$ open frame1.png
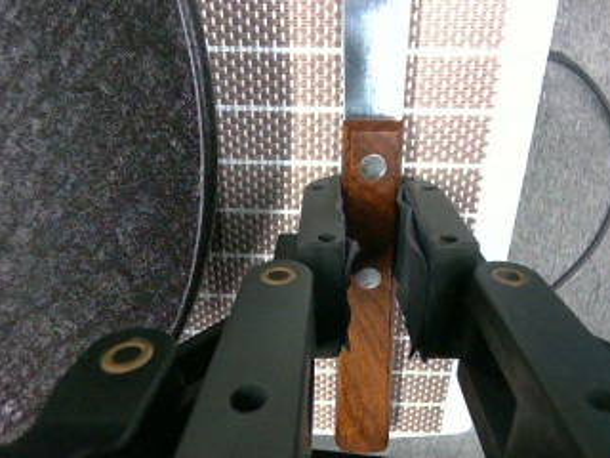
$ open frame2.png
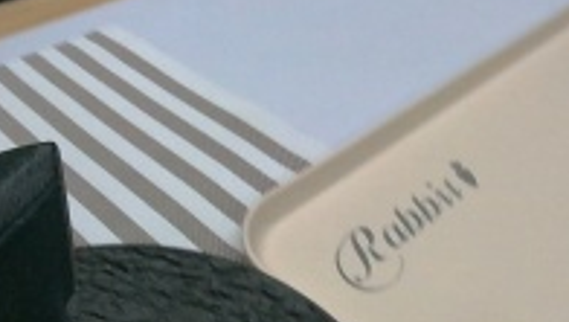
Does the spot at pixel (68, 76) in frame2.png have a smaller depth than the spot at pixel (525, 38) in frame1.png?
no
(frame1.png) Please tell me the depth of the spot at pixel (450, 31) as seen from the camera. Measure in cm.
8.8 centimeters
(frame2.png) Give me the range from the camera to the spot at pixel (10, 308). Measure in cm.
7.4 centimeters
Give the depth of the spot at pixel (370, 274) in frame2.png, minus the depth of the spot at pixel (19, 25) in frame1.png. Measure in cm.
18.1 centimeters
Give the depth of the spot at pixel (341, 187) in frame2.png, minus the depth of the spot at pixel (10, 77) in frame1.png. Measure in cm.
22.2 centimeters
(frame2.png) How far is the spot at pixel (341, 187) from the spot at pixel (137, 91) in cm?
15.1 centimeters
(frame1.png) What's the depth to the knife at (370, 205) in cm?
9.2 centimeters
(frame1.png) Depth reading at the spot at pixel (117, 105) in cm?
8.9 centimeters
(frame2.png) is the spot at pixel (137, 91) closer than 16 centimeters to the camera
no
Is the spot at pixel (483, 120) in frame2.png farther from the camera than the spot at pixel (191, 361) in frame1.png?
yes
